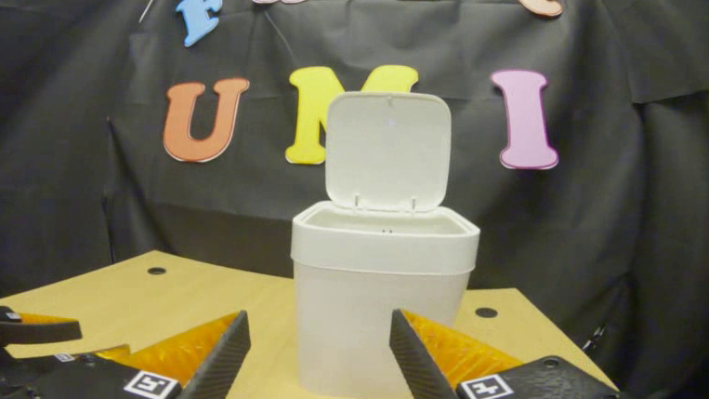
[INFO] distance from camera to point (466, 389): 6.9 cm
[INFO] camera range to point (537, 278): 70.5 cm
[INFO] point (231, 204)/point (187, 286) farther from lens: Point (231, 204)
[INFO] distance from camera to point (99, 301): 45.3 cm
